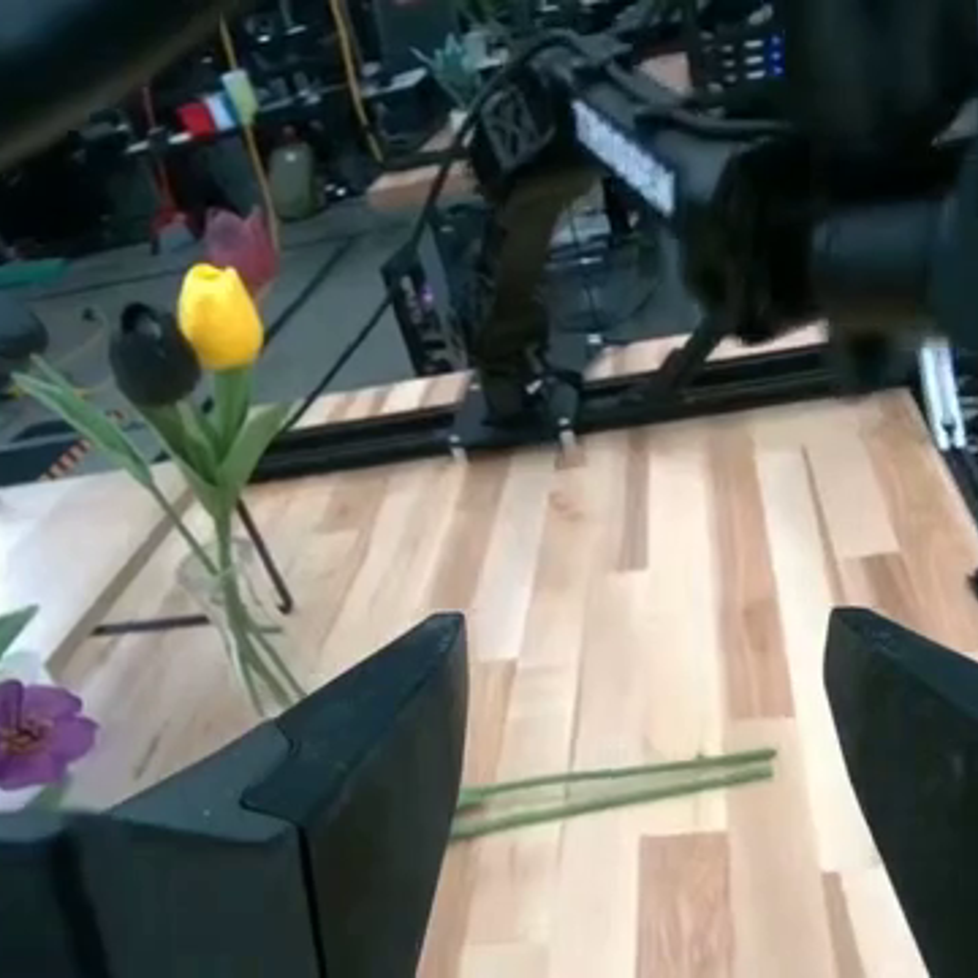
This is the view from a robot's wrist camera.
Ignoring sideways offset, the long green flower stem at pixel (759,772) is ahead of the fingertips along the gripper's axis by twelve inches.
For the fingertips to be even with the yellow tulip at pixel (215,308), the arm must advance eleven inches.
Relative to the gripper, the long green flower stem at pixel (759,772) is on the right.
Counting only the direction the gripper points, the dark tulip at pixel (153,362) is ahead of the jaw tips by ten inches.
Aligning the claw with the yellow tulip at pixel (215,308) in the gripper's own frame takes seven inches left and zero inches up.
